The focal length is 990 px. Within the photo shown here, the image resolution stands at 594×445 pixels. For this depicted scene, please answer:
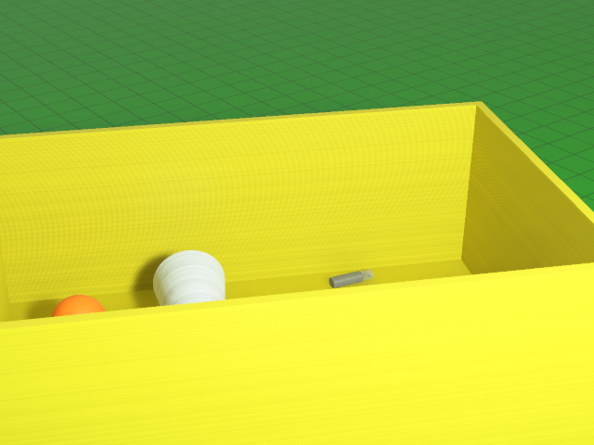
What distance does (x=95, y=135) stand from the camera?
1.132 meters

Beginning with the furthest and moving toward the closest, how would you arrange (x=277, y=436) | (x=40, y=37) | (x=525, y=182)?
(x=40, y=37) → (x=525, y=182) → (x=277, y=436)

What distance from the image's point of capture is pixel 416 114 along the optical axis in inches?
47.31

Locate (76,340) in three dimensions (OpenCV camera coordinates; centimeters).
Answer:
(-17.7, 9.5, 79.7)

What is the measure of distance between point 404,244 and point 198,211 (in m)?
0.274

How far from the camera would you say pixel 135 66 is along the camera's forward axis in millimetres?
1991

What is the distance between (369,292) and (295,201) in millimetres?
405

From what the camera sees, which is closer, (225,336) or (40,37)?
(225,336)

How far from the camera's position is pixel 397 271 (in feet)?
4.219

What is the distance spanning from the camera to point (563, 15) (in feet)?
7.618

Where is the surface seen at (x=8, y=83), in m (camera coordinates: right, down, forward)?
(-0.552, -0.266, 1.897)

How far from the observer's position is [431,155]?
4.042 ft

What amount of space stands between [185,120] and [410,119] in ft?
2.087

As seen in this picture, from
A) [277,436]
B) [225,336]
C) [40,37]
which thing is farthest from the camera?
[40,37]

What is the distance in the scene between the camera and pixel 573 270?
867 mm

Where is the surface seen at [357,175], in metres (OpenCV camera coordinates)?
(0.075, -0.058, 1.225)

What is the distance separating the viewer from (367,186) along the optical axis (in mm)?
1235

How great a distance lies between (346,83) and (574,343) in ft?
3.554

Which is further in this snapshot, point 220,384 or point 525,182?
point 525,182

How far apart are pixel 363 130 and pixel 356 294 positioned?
0.405 meters

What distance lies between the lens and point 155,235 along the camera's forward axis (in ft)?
3.961

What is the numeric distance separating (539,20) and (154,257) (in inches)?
54.43
